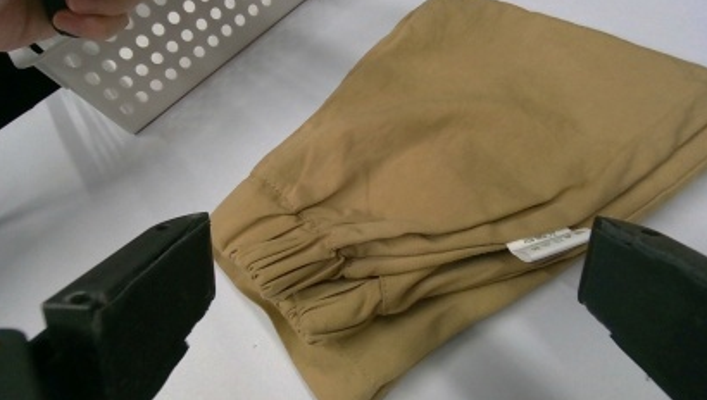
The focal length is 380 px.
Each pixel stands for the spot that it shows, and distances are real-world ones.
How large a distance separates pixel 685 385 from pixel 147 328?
0.302 feet

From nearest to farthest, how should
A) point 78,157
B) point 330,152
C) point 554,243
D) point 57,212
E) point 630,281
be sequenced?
point 630,281, point 554,243, point 330,152, point 57,212, point 78,157

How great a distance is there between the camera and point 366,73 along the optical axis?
0.731ft

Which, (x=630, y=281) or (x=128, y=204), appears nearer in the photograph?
(x=630, y=281)

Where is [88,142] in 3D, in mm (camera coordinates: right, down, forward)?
(-237, -52, 336)

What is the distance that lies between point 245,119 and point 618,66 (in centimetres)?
23.2

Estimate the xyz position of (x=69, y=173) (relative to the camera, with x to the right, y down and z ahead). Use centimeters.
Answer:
(-24.1, -2.3, 31.9)

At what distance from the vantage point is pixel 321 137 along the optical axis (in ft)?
0.633

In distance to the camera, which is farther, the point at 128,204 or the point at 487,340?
the point at 128,204

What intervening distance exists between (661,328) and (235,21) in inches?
13.60

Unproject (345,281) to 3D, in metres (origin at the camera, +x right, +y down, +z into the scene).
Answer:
(-0.003, 0.035, 0.160)

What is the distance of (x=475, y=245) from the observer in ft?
0.474

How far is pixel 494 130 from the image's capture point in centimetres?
17.7

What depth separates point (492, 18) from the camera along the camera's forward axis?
21.9 cm

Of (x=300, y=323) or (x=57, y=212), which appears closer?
(x=300, y=323)

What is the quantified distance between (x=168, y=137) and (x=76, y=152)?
0.336 ft

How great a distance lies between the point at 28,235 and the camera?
0.955 ft

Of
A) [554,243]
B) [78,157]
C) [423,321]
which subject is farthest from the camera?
[78,157]

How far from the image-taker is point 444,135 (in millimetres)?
184

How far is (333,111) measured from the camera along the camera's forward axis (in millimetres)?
216

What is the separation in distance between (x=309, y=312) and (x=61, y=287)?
0.659ft

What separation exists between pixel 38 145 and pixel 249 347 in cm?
33.2

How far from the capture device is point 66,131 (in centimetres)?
35.9
